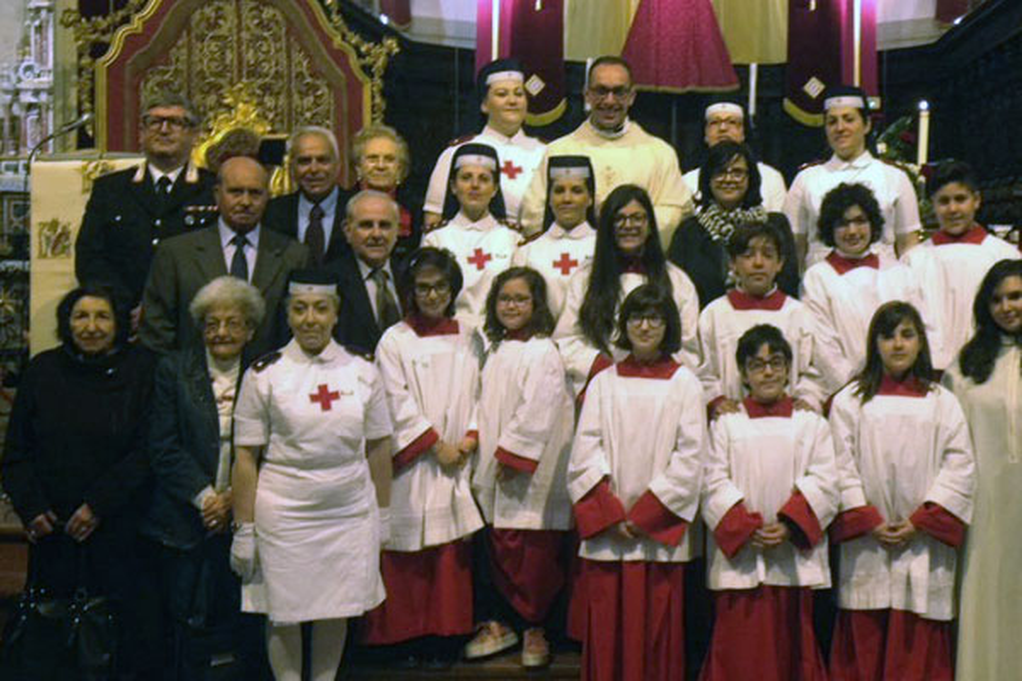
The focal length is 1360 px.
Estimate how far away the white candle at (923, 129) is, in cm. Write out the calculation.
Edge pixels: (924, 99), (922, 165)
Real span ~ 31.9 cm
Span in pixels = sqrt((924 - 922)**2 + (165 - 99)**2) = 66 px
Distance = focal length * real span / span in pixels = 1360 * 31.9 / 66 = 657.3 cm
